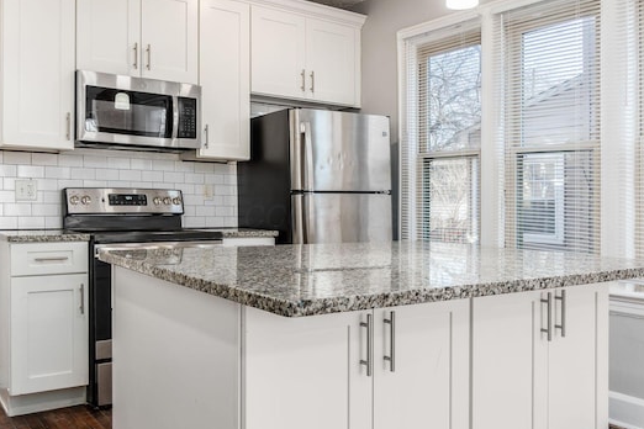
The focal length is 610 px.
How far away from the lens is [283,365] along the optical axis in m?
1.28

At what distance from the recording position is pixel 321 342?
4.35 feet

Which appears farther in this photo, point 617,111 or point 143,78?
point 143,78

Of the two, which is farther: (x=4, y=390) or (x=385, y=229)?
(x=385, y=229)

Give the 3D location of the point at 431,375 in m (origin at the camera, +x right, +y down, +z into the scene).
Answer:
(0.27, 0.40, 1.50)

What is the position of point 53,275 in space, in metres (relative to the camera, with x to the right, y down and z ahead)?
(-1.32, 0.30, 2.97)

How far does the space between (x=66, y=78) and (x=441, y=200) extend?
2292 millimetres

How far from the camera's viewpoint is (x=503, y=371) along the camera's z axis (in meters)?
1.65

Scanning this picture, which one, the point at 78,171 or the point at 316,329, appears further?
the point at 78,171

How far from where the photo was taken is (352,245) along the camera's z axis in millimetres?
2355

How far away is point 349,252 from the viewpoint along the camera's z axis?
6.78 feet

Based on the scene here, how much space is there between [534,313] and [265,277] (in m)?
0.84

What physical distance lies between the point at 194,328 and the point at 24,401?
2027mm

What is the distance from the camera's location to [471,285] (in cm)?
128

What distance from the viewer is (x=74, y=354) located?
3.03 meters

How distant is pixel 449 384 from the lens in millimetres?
1535

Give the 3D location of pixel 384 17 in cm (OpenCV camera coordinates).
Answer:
(43, -136, 420)

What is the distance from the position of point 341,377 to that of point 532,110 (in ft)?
7.99

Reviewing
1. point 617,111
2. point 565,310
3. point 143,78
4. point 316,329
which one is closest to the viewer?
point 316,329

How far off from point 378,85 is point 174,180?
5.07 feet

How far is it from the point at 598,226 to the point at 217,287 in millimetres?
2380

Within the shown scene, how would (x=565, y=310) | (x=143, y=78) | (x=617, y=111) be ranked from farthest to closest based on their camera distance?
(x=143, y=78) → (x=617, y=111) → (x=565, y=310)

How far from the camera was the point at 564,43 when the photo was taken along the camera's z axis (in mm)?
3156
